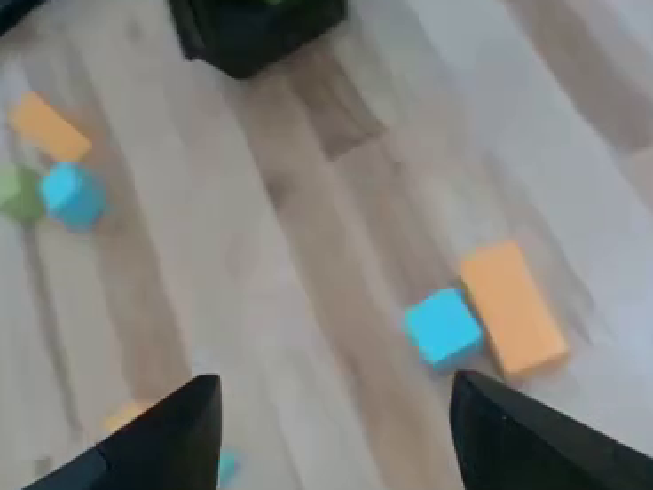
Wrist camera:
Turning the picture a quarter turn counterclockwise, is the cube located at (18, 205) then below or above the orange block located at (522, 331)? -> Below
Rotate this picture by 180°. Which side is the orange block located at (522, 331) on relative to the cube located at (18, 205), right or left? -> Left
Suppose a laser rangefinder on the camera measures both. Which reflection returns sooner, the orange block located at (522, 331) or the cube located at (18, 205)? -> The orange block
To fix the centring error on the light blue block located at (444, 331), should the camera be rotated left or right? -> Right
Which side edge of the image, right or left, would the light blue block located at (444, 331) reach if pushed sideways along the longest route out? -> Left
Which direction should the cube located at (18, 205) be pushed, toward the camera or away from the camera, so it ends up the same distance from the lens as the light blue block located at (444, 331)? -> Toward the camera
